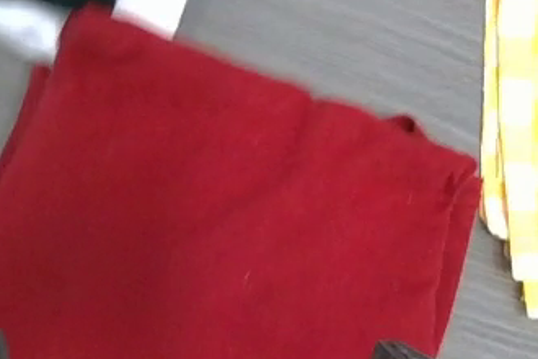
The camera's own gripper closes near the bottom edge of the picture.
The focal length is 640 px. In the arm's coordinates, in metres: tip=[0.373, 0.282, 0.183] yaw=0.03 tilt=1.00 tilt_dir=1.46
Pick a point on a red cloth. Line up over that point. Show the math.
Red cloth: pixel (204, 242)
Where the gripper would land: (128, 348)
Gap right in the picture ≈ 0.033 m
Gap up in the picture ≈ 0.046 m
Picture right, in the arm's axes = (cos(yaw), sin(yaw)) = (cos(0.03), sin(0.03)) = (1.000, 0.030)
Picture up, in the arm's axes = (-sin(yaw), cos(yaw)) = (-0.030, 1.000)
Move = gap right × picture right + gap up × picture up = 0.033 × (1.000, 0.030) + 0.046 × (-0.030, 1.000) = (0.032, 0.047) m
Target = tip + move = (0.373, 0.282) + (0.032, 0.047) = (0.405, 0.329) m
Distance to move = √(0.032² + 0.047²) = 0.057 m
Already lined up (within 0.02 m)? 0.057 ≥ 0.02, so no
